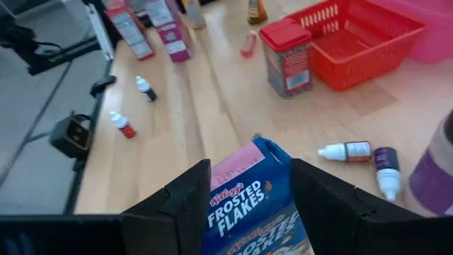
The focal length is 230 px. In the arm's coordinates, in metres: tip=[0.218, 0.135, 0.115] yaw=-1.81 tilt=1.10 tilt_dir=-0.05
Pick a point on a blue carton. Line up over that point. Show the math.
Blue carton: pixel (253, 225)
Spot straight below the gripper: (251, 171)
Gap right in the picture ≈ -0.001 m
Gap up in the picture ≈ -0.025 m
Picture right, in the arm's axes = (cos(yaw), sin(yaw)) = (cos(-1.81), sin(-1.81)) = (-0.237, -0.972)
Picture up, in the arm's axes = (-sin(yaw), cos(yaw)) = (0.972, -0.237)
Move = gap right * picture right + gap up * picture up = -0.001 * (-0.237, -0.972) + (-0.025) * (0.972, -0.237) = (-0.024, 0.007) m
New position = tip + move = (0.218, 0.135) + (-0.024, 0.007) = (0.194, 0.142) m
Distance to move = sqrt((-0.024)^2 + 0.007^2) = 0.025 m
Already lined up (within 0.02 m)? 0.025 >= 0.02, so no
